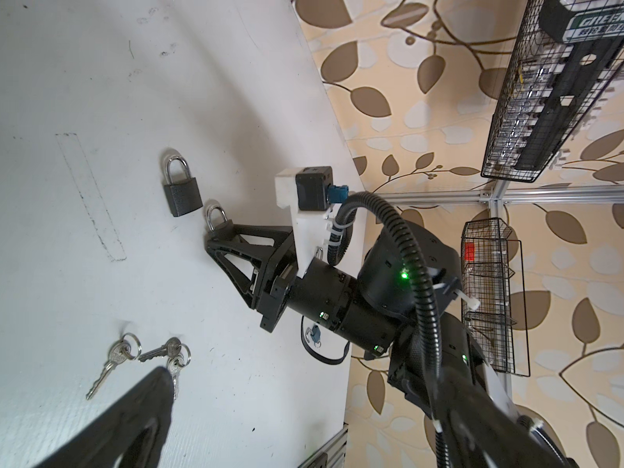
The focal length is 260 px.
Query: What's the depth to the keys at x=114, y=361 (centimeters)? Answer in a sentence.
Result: The distance from the camera to the keys at x=114, y=361 is 20 centimetres.
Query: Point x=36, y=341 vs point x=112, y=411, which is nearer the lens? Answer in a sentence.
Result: In this photo, of point x=36, y=341 and point x=112, y=411, the one closer to the camera is point x=112, y=411.
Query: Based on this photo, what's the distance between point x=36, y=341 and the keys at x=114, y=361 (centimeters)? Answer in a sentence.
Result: The Euclidean distance from point x=36, y=341 to the keys at x=114, y=361 measures 5 centimetres.
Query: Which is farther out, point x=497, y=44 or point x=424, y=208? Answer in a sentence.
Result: Of point x=497, y=44 and point x=424, y=208, the camera is farther from point x=424, y=208.
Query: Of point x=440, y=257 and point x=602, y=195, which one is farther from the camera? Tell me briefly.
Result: For point x=602, y=195 versus point x=440, y=257, the deeper object is point x=602, y=195.
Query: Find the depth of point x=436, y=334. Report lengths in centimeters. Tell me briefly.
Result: The camera depth at point x=436, y=334 is 12 centimetres.
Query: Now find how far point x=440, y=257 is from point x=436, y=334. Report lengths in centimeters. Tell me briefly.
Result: The distance separating point x=436, y=334 and point x=440, y=257 is roughly 11 centimetres.
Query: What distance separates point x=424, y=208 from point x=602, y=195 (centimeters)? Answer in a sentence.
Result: A string stretched from point x=424, y=208 to point x=602, y=195 would measure 47 centimetres.
